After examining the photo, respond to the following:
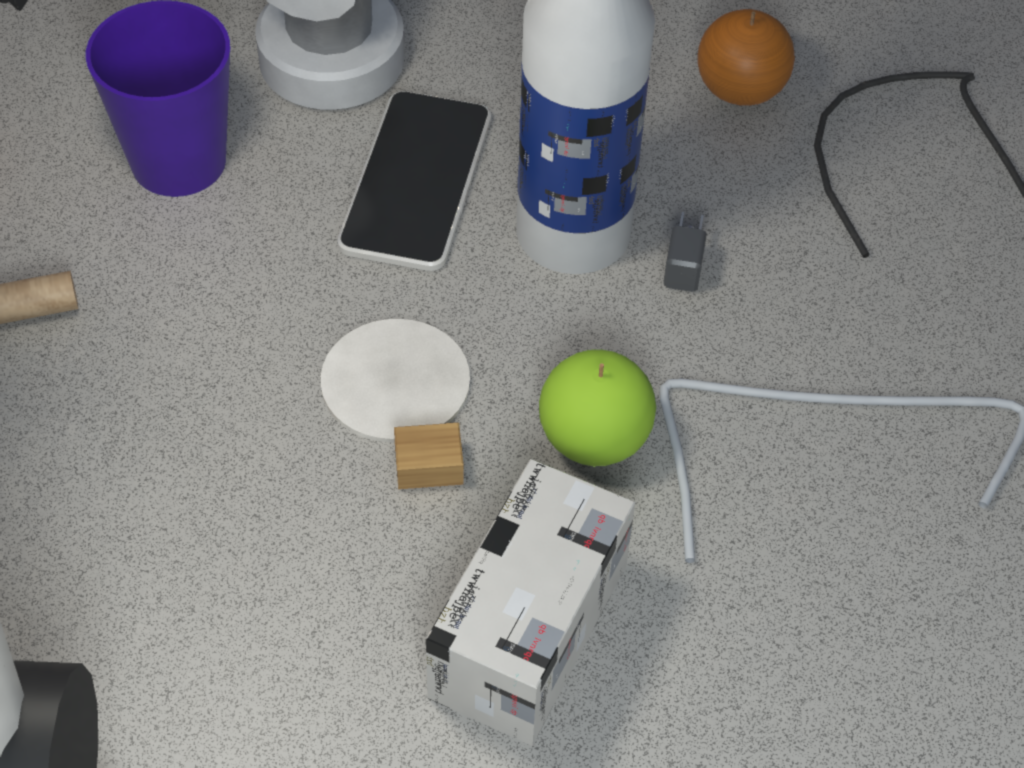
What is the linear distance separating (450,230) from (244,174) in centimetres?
15.0

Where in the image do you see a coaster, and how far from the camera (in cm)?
(394,378), 111.9 cm

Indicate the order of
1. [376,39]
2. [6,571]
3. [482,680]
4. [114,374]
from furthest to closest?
1. [376,39]
2. [114,374]
3. [6,571]
4. [482,680]

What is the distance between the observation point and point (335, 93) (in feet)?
4.073

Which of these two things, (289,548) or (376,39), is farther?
(376,39)

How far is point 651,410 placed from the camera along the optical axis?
3.472ft

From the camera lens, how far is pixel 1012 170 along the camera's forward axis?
1.232 metres

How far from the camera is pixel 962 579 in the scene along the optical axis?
1047 millimetres

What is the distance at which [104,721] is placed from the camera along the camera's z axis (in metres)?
0.984

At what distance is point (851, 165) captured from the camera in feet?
4.062

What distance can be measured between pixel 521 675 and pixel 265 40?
0.530m

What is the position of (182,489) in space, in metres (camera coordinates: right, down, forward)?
(-0.194, 0.062, 1.072)

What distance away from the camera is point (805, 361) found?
113.8cm

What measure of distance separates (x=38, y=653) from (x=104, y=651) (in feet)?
0.119

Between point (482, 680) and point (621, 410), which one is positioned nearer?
point (482, 680)

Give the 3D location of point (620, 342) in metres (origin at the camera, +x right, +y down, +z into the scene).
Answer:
(0.068, -0.026, 1.144)

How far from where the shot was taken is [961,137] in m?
1.256

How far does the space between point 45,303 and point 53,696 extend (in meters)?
0.401
